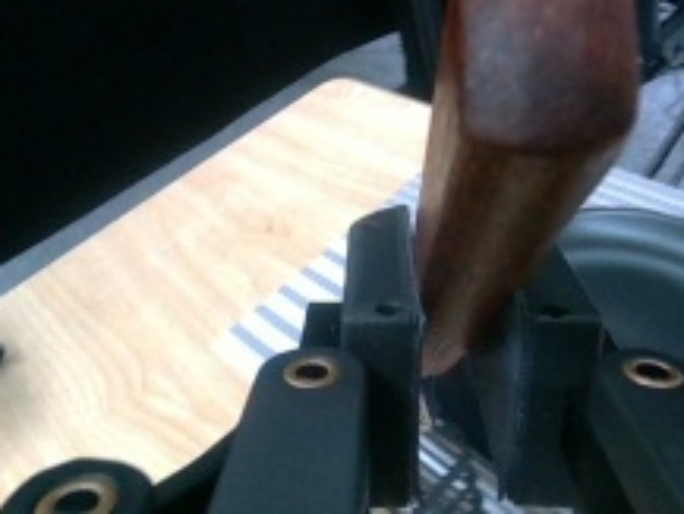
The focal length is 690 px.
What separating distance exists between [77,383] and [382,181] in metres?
0.280

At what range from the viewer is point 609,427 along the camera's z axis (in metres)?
0.066

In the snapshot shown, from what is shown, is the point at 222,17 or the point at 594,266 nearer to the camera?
the point at 594,266

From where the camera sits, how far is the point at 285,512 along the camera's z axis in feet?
0.176

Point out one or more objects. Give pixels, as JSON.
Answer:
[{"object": "brown handle", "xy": [518, 115]}]

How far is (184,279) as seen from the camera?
21.43 inches

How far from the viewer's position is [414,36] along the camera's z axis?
1594mm

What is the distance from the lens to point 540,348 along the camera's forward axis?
0.075 m

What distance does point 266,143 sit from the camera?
0.663 meters

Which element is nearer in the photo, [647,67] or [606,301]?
[606,301]

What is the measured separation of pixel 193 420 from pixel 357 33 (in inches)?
52.23

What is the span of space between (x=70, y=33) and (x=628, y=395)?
122.9 cm

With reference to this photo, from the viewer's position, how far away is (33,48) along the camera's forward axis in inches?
43.32

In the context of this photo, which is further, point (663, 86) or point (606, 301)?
point (663, 86)

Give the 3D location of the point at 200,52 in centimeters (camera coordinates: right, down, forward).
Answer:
(-27.0, -39.4, 131.7)

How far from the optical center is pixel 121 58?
120.8 cm

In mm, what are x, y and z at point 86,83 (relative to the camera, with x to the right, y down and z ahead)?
(-433, -297, 1178)

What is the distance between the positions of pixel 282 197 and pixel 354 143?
8.8 cm
